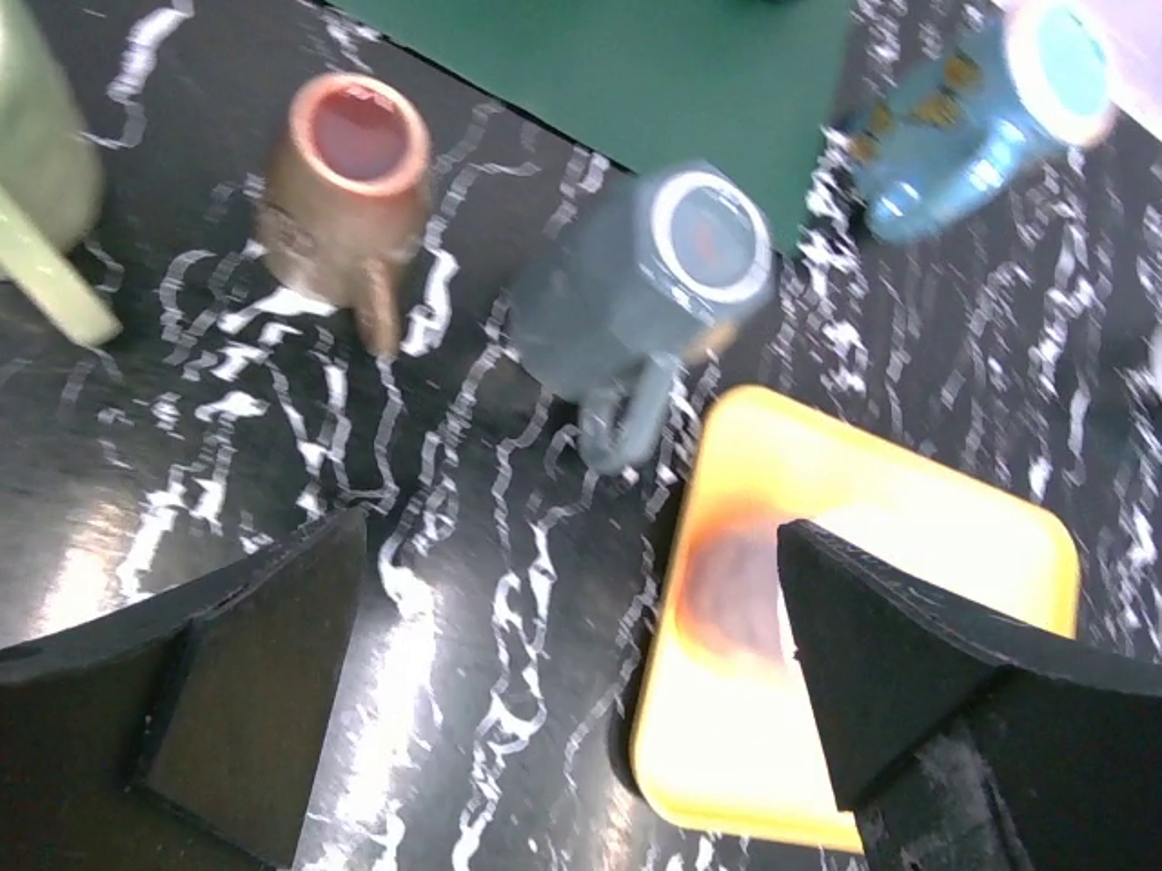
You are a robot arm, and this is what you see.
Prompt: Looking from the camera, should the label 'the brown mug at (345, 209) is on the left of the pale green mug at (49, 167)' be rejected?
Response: yes

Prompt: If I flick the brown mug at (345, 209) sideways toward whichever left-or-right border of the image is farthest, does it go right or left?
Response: right

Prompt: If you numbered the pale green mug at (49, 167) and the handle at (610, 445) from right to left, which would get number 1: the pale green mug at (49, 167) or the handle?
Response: the handle

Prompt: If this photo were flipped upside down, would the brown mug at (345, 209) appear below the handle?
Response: yes

